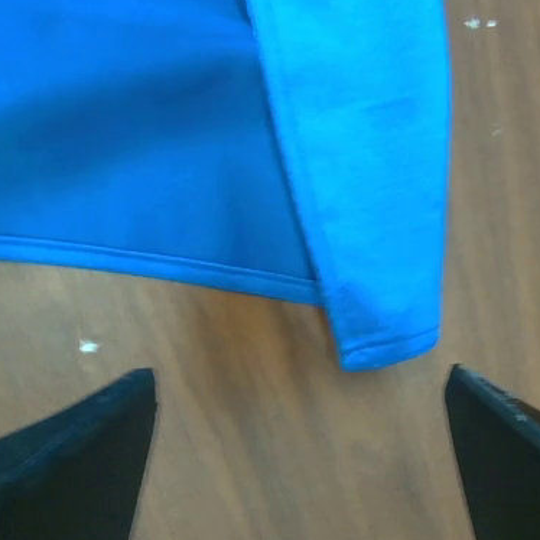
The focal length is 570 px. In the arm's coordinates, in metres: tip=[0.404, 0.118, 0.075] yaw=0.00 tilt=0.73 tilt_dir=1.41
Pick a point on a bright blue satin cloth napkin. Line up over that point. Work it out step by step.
Bright blue satin cloth napkin: at (211, 122)
Where the gripper would land: (277, 334)
Error right in the picture ≈ -0.022 m
Error up in the picture ≈ 0.074 m
Picture right, in the arm's axes = (cos(yaw), sin(yaw)) = (cos(0.00), sin(0.00)) = (1.000, 0.000)
Picture up, in the arm's axes = (-sin(yaw), cos(yaw)) = (0.000, 1.000)
Move = error right × picture right + error up × picture up = -0.022 × (1.000, 0.000) + 0.074 × (0.000, 1.000) = (-0.022, 0.074) m
Goal = tip + move = (0.404, 0.118) + (-0.022, 0.074) = (0.382, 0.192) m
Distance to move = √((-0.022)² + 0.074²) = 0.077 m
Already lined up (within 0.02 m)? 0.077 ≥ 0.02, so no
